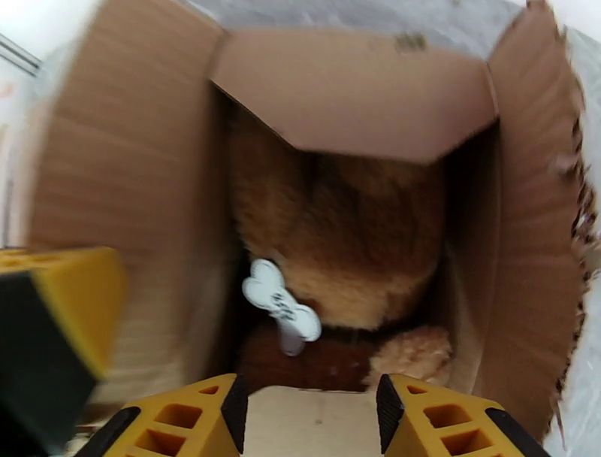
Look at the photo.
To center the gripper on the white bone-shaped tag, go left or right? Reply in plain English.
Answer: Left, that's it.
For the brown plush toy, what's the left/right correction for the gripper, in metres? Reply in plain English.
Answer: 0.019 m to the right, roughly.
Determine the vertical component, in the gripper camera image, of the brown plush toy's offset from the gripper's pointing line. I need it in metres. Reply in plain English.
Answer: 0.009 m up.
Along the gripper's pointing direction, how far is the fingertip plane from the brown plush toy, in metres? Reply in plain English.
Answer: That'd be 0.077 m.
